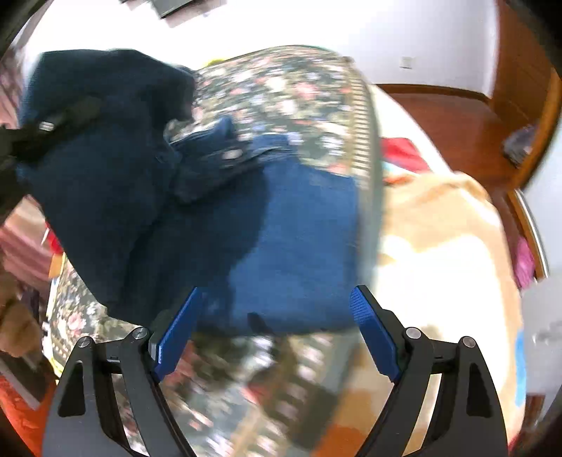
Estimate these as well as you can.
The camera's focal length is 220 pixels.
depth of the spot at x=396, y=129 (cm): 31.6
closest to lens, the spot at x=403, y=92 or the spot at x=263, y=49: spot at x=263, y=49
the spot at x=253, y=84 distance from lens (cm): 41.2
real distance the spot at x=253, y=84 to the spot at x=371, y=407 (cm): 57.8
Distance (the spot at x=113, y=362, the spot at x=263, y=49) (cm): 78.7
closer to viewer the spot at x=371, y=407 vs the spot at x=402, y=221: spot at x=371, y=407
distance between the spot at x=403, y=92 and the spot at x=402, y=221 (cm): 156.6
